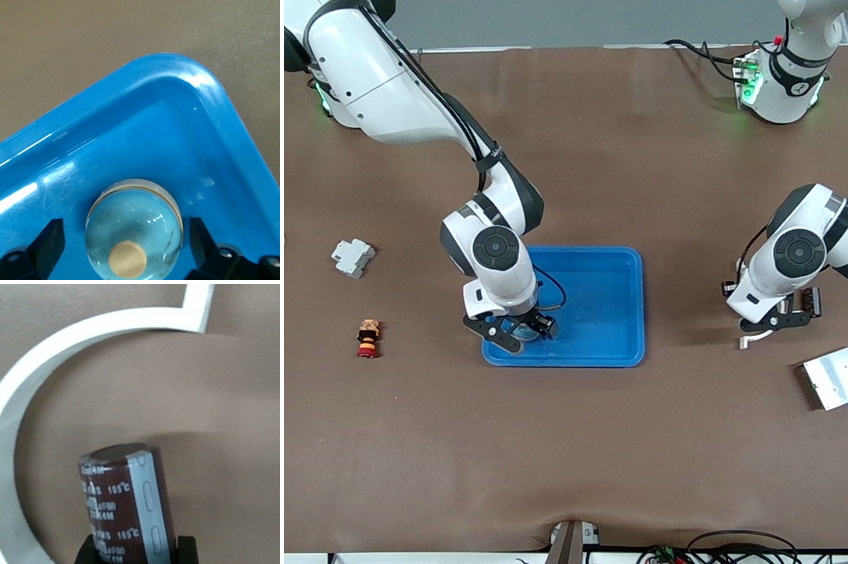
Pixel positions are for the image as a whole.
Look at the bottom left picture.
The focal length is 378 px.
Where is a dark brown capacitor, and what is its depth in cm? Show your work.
Pixel: (126, 511)
Edges: (90, 522), (168, 507)
Apparent size = sqrt((168 - 90)^2 + (522 - 507)^2) = 79 px
Actual size: about 2.7 cm
Distance = focal length * actual size / apparent size = 378 * 2.7 / 79 = 12.9 cm
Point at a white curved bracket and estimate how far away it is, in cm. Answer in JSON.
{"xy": [5, 444], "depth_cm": 17.0}
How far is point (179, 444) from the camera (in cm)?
16.9
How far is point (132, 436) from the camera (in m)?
0.171
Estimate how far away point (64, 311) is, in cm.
16.0
